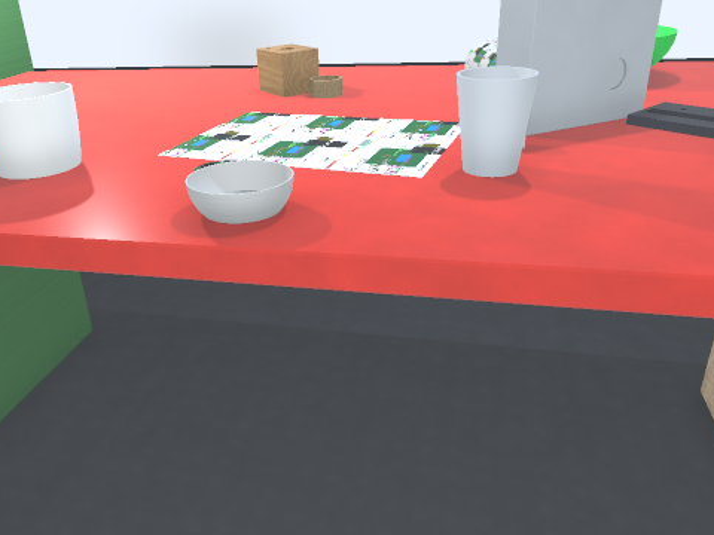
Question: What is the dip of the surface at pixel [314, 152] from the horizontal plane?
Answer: Around 0 deg

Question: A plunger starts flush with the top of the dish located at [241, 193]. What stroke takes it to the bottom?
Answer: Around 2.5cm

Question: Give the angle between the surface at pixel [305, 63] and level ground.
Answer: Around 90 deg

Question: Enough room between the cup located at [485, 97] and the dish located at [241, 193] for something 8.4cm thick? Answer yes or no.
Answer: Yes

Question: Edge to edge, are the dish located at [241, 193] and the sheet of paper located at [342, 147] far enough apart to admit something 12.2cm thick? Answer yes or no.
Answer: No

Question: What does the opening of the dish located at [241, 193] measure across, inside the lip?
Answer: Around 8.8cm

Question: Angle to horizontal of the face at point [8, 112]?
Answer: Around 89 deg

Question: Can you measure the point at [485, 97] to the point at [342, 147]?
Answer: Around 18.6cm

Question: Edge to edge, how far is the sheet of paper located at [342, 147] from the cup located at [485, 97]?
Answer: Around 2.9cm

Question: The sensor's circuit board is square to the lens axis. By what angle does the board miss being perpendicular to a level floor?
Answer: Around 26 deg

